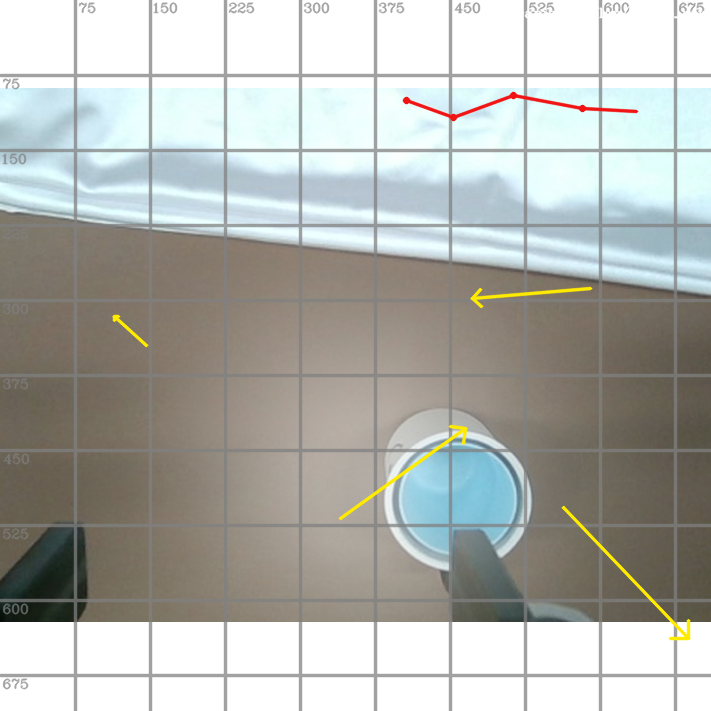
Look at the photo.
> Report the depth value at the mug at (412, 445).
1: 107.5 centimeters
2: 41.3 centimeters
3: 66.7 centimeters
2
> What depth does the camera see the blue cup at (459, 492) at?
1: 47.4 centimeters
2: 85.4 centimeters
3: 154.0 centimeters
1
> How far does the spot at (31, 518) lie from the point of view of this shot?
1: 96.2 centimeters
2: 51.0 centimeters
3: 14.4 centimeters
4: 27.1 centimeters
2
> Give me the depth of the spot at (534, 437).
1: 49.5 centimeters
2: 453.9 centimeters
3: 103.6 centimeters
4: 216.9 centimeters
1
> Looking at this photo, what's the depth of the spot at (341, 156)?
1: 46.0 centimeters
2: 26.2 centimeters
1
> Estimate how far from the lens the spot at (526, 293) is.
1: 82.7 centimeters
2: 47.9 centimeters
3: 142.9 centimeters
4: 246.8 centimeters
2
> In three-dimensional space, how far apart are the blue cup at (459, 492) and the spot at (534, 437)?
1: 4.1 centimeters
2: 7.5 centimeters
2
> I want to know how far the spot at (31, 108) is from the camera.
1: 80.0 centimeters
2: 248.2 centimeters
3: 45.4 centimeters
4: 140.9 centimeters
3
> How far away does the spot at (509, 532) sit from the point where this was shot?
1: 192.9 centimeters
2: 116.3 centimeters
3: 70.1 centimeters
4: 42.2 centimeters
4
